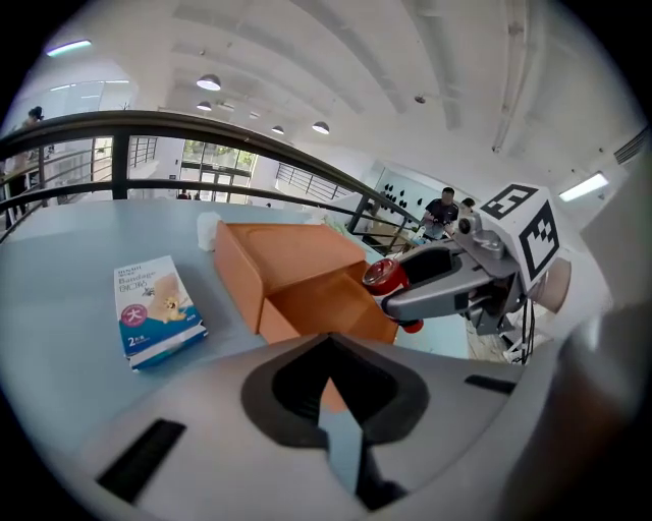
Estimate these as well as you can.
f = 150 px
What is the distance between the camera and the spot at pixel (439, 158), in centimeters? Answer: 272.0 centimeters.
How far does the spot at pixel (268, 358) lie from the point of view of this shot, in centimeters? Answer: 6.3 centimeters.
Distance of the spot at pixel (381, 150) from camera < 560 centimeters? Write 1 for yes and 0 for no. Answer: 1
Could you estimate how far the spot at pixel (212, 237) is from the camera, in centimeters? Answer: 23.1 centimeters.
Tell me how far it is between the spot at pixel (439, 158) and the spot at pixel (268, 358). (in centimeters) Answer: 450.7 centimeters.
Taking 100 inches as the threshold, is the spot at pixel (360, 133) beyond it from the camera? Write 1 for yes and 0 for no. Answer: 1
